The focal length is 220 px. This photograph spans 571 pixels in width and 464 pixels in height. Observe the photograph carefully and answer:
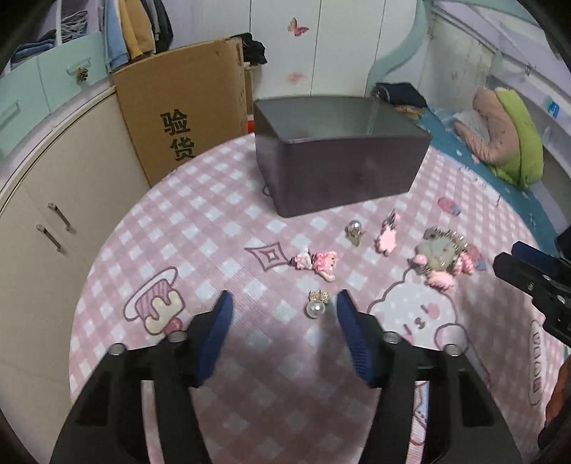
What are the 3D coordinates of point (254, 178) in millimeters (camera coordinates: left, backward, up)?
(32, -207, 58)

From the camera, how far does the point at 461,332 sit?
4.62 inches

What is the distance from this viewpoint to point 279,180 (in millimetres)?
150

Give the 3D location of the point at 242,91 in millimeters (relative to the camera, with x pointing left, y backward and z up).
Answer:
(185, -764, 619)

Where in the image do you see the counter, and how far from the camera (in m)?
[214,228], 0.170 m

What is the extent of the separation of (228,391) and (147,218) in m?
0.16

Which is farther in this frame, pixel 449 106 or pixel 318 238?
pixel 449 106

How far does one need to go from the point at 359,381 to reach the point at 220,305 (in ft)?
0.30

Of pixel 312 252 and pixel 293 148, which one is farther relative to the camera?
pixel 312 252

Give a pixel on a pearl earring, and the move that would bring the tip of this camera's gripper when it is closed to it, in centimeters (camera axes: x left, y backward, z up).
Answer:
[315, 309], offset (-1.8, -0.3, -0.9)

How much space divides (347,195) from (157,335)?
0.18 meters

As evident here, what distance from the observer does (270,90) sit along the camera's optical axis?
121.0 cm

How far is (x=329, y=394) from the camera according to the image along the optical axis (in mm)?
102

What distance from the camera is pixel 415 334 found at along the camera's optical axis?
0.397 feet

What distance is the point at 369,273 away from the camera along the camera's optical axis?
0.15 metres

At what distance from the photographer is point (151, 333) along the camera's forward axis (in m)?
0.12

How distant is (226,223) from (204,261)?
3.7 centimetres

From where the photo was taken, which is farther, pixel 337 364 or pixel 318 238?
pixel 318 238

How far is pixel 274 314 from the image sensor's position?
0.13 metres
